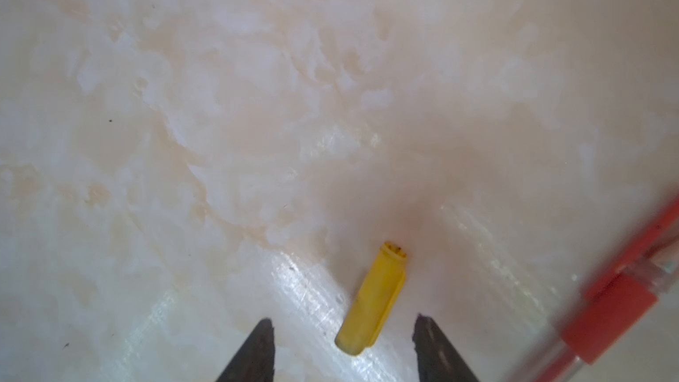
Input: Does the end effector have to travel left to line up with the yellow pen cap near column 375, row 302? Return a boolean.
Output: False
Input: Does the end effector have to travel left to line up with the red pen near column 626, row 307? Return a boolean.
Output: False
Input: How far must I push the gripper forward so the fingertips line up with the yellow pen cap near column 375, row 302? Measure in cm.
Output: 1.9 centimeters
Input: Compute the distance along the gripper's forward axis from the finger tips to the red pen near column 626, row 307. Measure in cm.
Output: 0.8 centimeters
